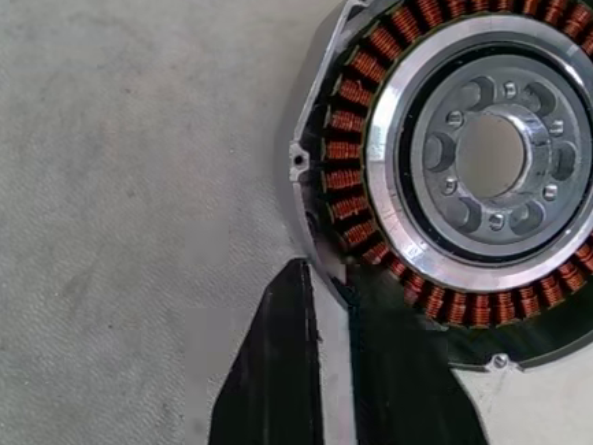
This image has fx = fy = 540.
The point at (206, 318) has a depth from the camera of 12 centimetres.
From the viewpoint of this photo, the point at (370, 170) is 11 centimetres away.
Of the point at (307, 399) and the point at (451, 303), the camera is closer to the point at (307, 399).
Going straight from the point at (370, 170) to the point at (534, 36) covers 4 centimetres.
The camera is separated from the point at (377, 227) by 11 centimetres.
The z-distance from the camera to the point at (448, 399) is 7 centimetres.
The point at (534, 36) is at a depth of 11 centimetres.
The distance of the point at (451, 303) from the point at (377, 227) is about 2 centimetres.
